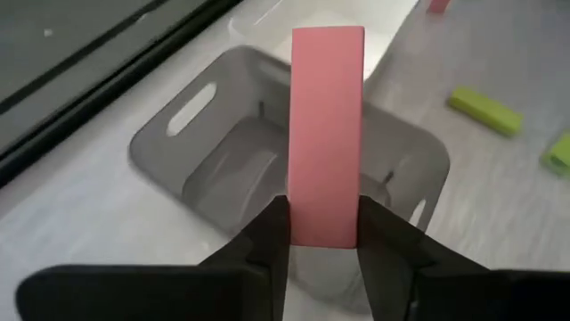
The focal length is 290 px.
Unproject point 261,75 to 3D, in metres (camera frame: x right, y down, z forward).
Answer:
(-0.024, -0.082, 0.268)

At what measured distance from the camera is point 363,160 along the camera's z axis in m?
0.280

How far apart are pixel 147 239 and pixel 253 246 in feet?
0.722

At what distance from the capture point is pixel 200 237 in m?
0.253

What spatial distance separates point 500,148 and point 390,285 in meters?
0.312

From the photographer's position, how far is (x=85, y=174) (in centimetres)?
27.8

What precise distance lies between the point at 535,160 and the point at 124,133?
0.433 meters

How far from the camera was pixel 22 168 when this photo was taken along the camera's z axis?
0.276 meters

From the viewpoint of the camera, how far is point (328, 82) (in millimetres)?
98

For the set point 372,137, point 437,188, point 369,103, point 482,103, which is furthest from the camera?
point 482,103

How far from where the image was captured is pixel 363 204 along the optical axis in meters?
0.099

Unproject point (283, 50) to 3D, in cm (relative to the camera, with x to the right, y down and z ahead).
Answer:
(-0.5, -14.1, 35.8)

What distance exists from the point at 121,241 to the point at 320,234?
0.728 ft

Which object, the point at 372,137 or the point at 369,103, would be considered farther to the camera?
the point at 372,137

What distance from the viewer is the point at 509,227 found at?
0.870 feet

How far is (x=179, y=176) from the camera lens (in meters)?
0.260

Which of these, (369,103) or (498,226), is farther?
(498,226)

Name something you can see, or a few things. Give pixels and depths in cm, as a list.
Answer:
- block (327, 126): 9.8 cm
